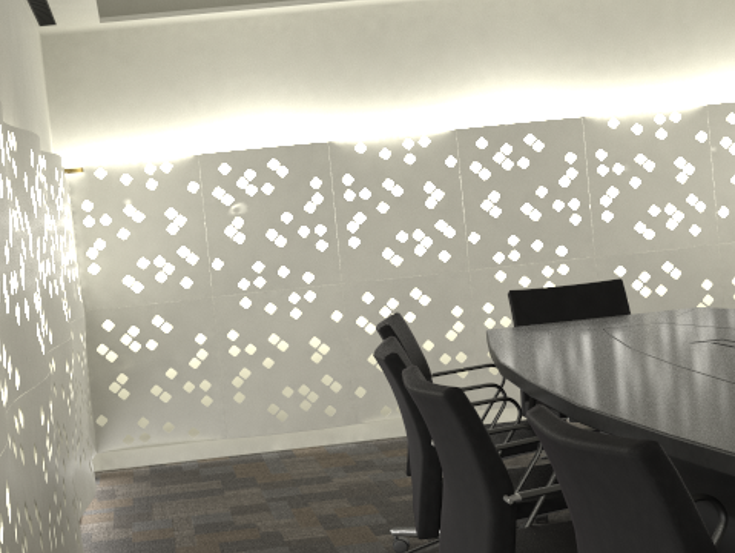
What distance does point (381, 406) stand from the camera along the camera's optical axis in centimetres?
632

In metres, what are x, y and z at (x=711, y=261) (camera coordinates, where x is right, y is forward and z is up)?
(1.60, 6.54, 0.07)

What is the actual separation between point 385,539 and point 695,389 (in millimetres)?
1832

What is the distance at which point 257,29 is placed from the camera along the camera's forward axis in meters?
6.29

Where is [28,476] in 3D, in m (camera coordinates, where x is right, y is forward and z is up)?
(-0.75, 2.94, -0.44)

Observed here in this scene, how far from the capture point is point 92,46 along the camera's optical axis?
616cm

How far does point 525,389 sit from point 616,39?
3.61 m

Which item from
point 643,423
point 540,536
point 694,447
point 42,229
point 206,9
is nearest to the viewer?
point 694,447

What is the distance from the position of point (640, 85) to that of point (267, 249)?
1953 mm

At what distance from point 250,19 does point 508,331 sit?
2487mm

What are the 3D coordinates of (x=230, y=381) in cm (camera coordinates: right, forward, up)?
(-62, 618, -48)

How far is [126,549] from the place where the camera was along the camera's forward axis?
467cm

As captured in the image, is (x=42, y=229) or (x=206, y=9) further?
(x=206, y=9)

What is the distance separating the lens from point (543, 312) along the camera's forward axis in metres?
4.86

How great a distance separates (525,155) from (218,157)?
1.41 meters

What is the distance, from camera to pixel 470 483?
8.64ft

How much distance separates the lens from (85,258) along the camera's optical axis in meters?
6.05

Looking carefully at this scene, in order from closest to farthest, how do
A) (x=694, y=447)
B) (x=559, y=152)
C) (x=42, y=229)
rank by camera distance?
(x=694, y=447), (x=42, y=229), (x=559, y=152)

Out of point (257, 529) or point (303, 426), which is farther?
point (303, 426)

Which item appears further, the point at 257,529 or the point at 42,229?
the point at 257,529

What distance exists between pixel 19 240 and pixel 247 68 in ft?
10.5

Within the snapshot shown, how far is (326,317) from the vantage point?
20.5 feet

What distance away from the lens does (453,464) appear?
8.82 ft
